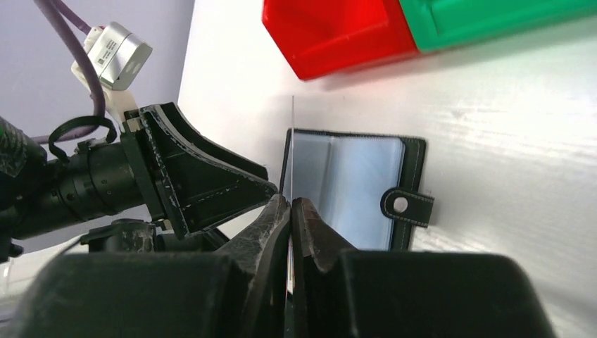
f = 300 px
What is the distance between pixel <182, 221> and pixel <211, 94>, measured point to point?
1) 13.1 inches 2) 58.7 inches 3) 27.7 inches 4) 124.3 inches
1) 13.1 inches

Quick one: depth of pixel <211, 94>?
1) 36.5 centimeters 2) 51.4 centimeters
2) 51.4 centimeters

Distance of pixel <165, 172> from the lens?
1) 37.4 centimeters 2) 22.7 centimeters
2) 22.7 centimeters

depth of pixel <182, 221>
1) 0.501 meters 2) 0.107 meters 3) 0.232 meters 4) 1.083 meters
3) 0.232 meters

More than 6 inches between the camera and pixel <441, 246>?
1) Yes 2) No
1) Yes

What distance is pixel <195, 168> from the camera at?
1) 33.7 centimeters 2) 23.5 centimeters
2) 23.5 centimeters

